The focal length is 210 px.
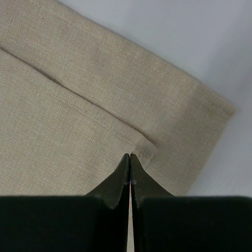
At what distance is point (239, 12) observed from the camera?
5.31 inches

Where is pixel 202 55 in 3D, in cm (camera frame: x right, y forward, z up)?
(5.4, 14.4, 5.0)

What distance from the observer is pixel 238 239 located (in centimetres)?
2.8

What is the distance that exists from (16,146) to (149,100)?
0.119 m

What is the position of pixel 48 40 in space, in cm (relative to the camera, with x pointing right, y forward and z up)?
(-5.8, 15.4, 6.4)

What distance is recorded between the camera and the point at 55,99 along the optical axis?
0.163 m

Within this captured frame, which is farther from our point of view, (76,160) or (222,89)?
(76,160)

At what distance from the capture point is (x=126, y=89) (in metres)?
0.155

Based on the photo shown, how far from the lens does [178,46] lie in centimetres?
14.5

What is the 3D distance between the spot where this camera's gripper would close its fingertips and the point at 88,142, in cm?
3.9

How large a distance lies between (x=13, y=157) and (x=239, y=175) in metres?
0.189

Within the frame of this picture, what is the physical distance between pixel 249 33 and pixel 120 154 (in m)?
0.128

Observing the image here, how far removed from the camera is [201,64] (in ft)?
0.477

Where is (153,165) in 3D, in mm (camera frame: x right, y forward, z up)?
(22, 166, -32)

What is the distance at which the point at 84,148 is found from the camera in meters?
0.169

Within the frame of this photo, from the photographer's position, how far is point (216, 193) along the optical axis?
6.49 inches

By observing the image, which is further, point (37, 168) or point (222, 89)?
point (37, 168)

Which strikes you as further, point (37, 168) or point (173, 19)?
point (37, 168)

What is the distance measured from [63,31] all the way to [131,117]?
0.266ft

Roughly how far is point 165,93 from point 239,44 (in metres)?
0.060

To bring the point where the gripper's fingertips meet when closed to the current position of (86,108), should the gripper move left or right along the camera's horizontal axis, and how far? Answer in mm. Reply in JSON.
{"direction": "left", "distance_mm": 33}

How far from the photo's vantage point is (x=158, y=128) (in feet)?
0.519

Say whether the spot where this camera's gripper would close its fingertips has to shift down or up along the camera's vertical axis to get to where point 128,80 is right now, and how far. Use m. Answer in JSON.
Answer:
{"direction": "up", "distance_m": 0.055}

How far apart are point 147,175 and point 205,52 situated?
9.9cm

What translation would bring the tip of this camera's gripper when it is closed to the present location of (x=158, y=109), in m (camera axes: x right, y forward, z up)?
(0.023, 0.007, 0.033)
